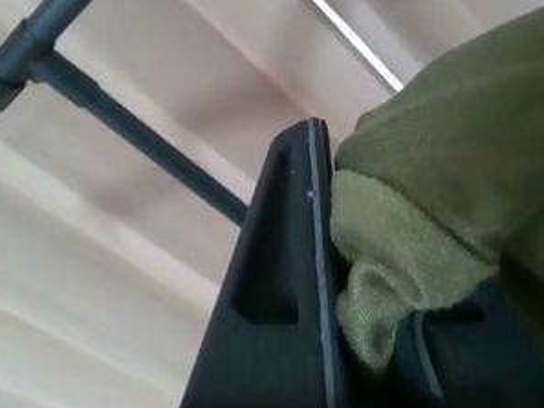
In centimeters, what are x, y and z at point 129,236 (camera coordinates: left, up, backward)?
(18.2, -4.1, -77.5)

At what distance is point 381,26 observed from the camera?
0.643 m

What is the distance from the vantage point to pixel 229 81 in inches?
26.12

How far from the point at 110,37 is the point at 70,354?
513 millimetres

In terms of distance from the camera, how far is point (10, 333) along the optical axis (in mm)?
883

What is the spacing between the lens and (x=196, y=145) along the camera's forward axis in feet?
2.323

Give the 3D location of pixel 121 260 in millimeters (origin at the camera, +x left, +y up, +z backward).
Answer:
(196, -73, -798)

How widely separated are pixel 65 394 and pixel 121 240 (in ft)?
1.149

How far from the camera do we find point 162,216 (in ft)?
2.488

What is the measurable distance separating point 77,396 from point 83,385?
0.031 metres

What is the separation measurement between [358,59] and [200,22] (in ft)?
0.576

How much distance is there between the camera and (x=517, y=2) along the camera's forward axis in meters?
0.661

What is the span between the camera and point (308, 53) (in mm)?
641

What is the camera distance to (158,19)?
2.014 feet

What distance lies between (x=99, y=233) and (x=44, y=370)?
0.303 m

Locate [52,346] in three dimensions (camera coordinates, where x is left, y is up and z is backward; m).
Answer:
(0.324, -0.210, -0.908)

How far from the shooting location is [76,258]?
2.602ft

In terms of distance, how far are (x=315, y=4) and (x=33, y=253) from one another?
18.89 inches
